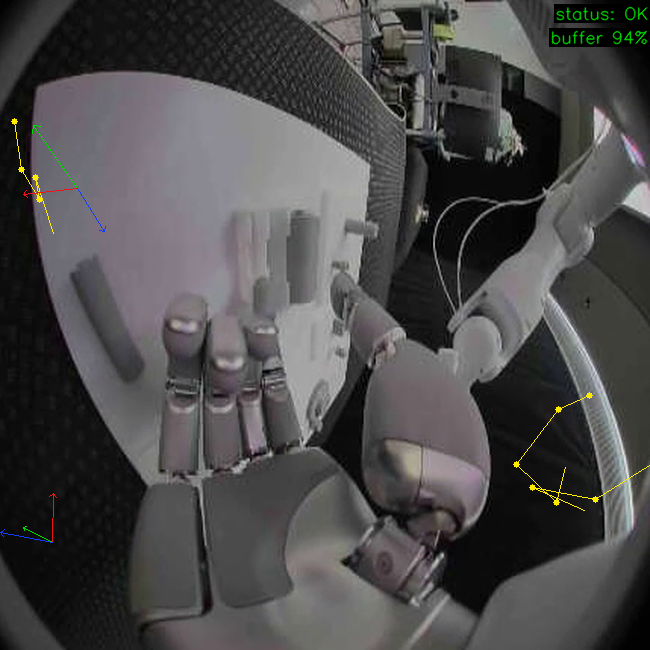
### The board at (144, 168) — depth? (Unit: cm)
about 6.1 cm

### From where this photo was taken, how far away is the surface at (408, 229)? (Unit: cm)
about 132.8 cm

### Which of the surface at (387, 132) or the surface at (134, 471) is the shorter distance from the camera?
the surface at (134, 471)

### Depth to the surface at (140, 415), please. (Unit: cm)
about 8.4 cm

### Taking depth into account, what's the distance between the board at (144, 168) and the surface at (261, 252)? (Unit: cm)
about 9.3 cm

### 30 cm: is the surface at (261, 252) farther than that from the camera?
no

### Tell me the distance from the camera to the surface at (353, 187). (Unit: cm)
about 26.4 cm

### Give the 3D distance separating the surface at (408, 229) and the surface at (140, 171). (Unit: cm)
about 151.2 cm

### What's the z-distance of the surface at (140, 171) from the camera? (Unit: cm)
about 6.0 cm

